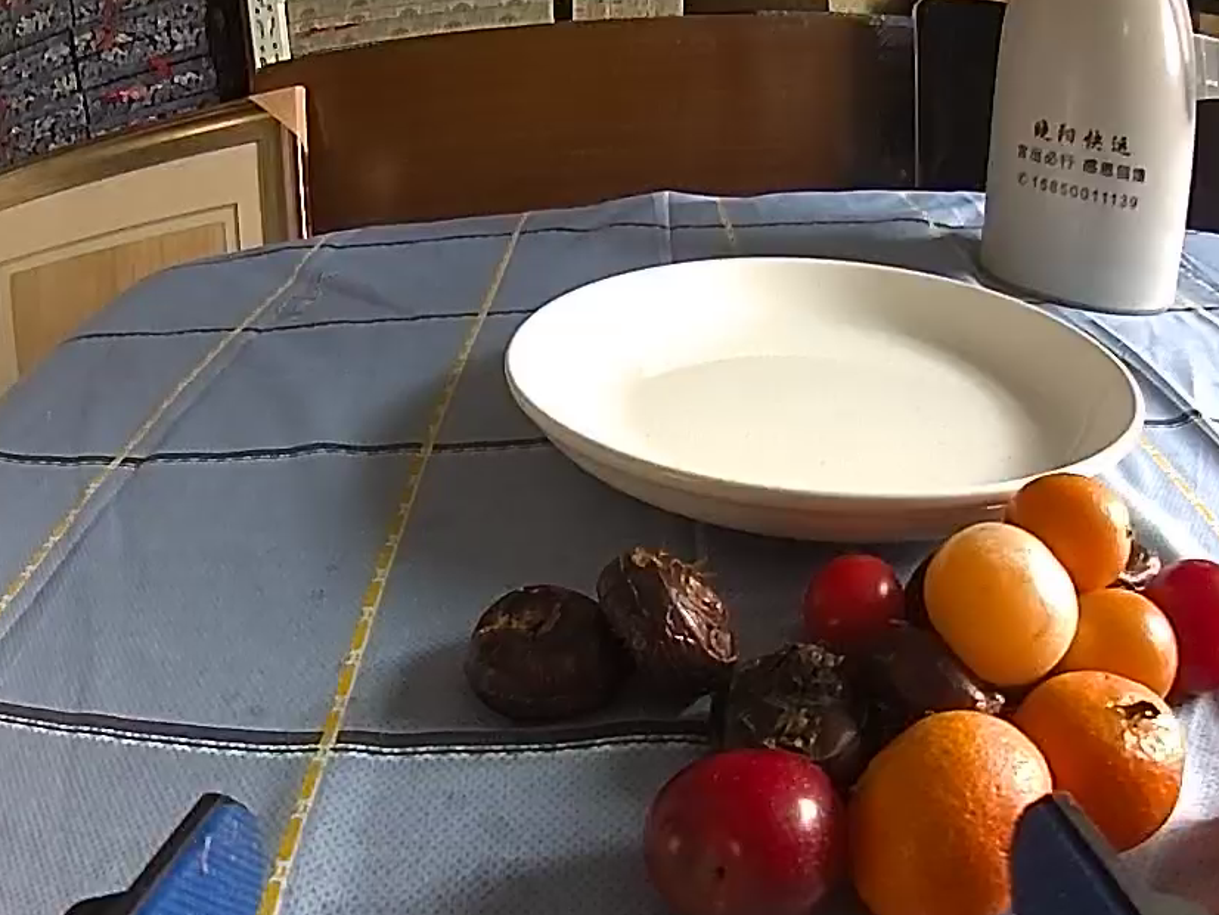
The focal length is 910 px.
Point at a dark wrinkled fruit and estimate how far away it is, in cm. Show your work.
Pixel: (542, 654)
Edges: (477, 694), (604, 620)
Span in pixels = √((604 − 477)² + (694 − 620)²) = 147 px
True span ≈ 3.9 cm
Distance from the camera = focal length × true span ÷ span in pixels = 910 × 3.9 ÷ 147 = 24.1 cm
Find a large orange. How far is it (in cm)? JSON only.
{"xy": [943, 794], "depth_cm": 16.2}
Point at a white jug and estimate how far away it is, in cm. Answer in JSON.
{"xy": [1091, 129], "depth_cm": 44.8}
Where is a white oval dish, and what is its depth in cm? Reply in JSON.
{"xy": [756, 394], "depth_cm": 38.7}
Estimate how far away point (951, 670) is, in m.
0.20
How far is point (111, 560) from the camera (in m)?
0.31
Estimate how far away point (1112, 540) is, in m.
0.22
